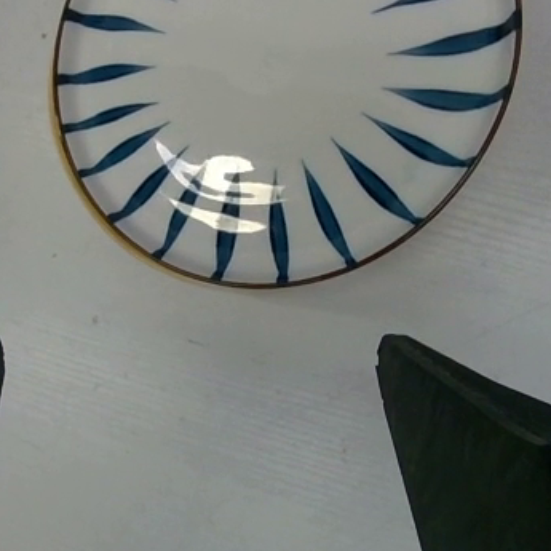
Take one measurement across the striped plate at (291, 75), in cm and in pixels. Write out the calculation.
True size ≈ 19.9 cm
Opposite edges: (53, 77), (515, 77)
Apparent size = 515 - 53 = 462 px
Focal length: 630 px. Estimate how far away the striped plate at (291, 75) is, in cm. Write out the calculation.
Depth = focal length × true size / apparent size = 630 × 19.9 / 462 = 27.1 cm
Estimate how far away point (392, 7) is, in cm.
25.6
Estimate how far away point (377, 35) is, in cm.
25.9
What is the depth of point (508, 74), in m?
0.227
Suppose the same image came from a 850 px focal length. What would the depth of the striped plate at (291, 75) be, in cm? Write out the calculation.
Depth = focal length × true size / apparent size = 850 × 19.9 / 462 = 36.6 cm
